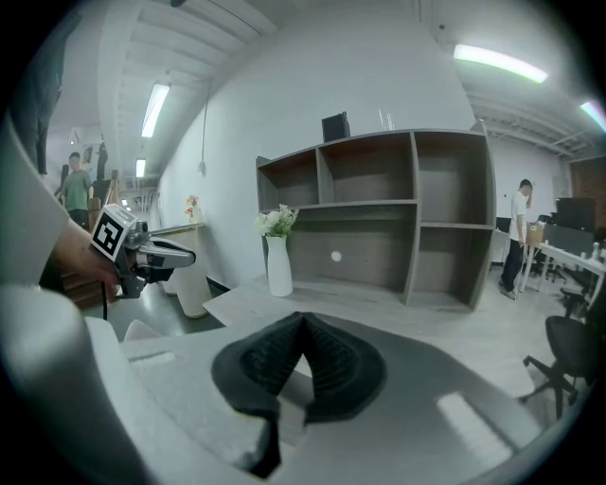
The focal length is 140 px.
For this image, determine the depth of the dark box at [336, 126]. -> 43.0 cm
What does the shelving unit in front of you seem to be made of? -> It seems to be made of wood or wood-look board with a greyish-brown finish.
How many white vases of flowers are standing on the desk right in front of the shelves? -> One
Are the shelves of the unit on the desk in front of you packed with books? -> No, they're empty.
From the camera, how far is the spot at [398, 296]? -> 46.9 cm
how far away is the dark box at [336, 126] from the spot at [325, 151] -> 10.2 cm
